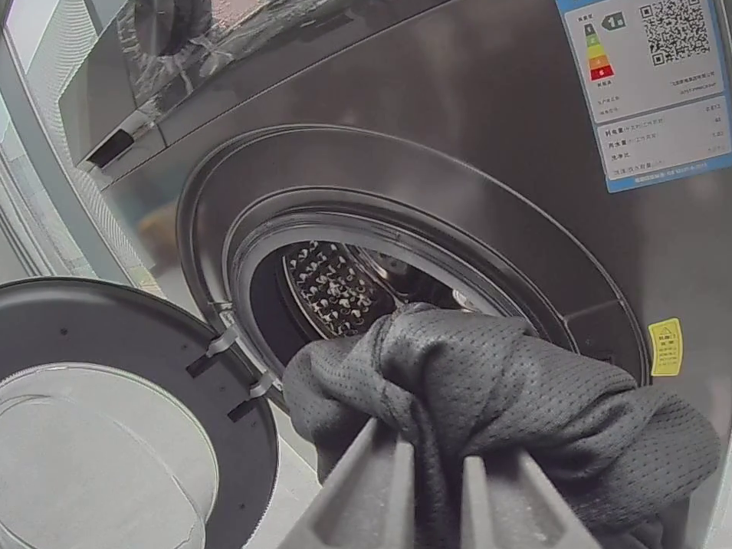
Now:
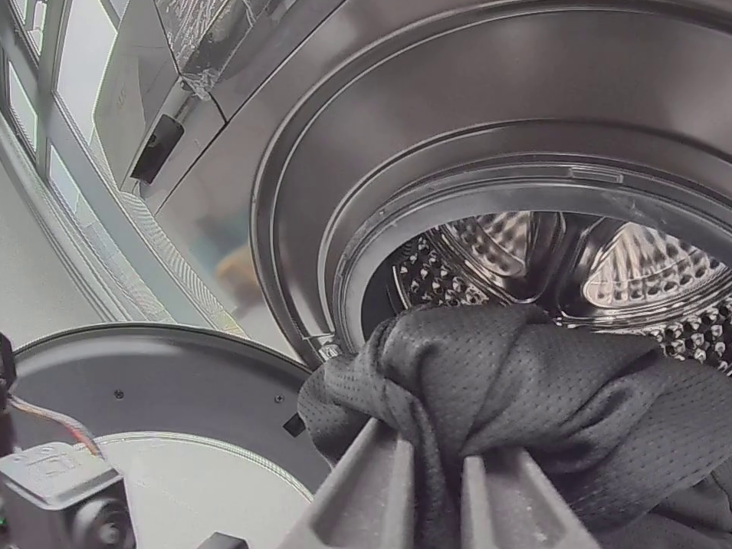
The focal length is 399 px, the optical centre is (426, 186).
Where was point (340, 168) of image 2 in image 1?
[240, 192]
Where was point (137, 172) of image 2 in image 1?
[93, 158]
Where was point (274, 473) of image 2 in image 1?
[174, 404]
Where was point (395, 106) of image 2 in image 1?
[275, 166]
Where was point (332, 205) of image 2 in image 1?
[234, 214]
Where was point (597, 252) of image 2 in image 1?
hidden
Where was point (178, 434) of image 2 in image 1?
[106, 366]
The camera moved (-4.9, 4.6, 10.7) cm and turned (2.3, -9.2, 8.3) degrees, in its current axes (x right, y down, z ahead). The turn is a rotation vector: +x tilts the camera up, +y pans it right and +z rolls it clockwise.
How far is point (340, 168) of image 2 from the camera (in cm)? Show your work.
Match in image 1: (240, 192)
Lens distortion: too large to triangulate
Depth by eye ≈ 21.6 cm
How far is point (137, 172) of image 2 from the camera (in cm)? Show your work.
Match in image 1: (93, 158)
Lens distortion: too large to triangulate
Depth by eye ≈ 30.0 cm
